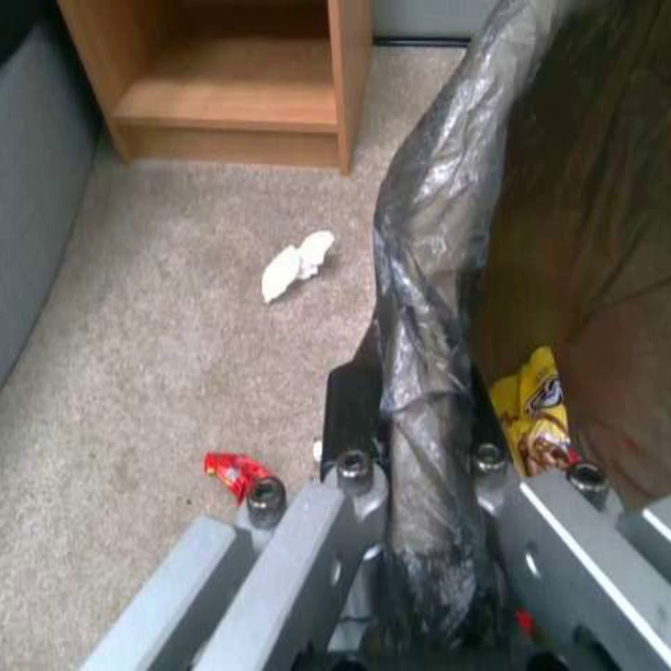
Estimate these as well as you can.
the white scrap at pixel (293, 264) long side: 11.1 cm.
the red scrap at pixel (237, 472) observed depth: 51.2 cm.
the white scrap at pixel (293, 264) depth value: 64.4 cm.
